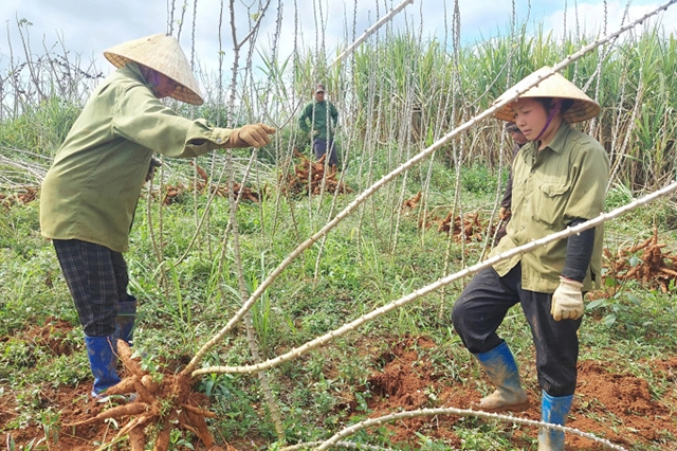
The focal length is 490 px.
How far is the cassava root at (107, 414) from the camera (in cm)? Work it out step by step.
Opposite edges: (64, 425), (147, 405)
Real size ≈ 25.6 cm
Size in the image = √((147 - 64)² + (425 - 405)²) = 85 px
Depth = focal length · real size / size in the image = 490 · 25.6 / 85 = 147.6 cm
